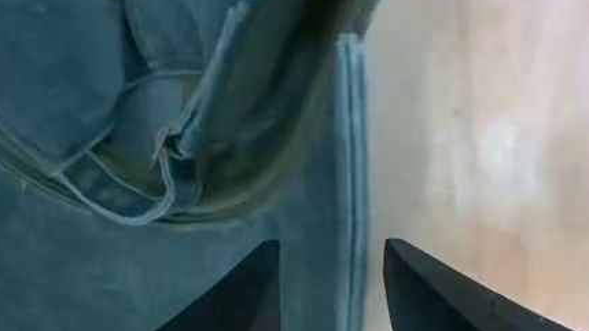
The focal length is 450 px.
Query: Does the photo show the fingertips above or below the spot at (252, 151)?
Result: below
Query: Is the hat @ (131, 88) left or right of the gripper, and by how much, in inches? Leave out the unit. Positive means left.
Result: 3.1
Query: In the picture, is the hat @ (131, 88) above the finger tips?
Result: yes
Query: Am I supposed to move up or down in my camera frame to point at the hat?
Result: up
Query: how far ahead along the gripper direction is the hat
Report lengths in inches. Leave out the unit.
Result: 3.3
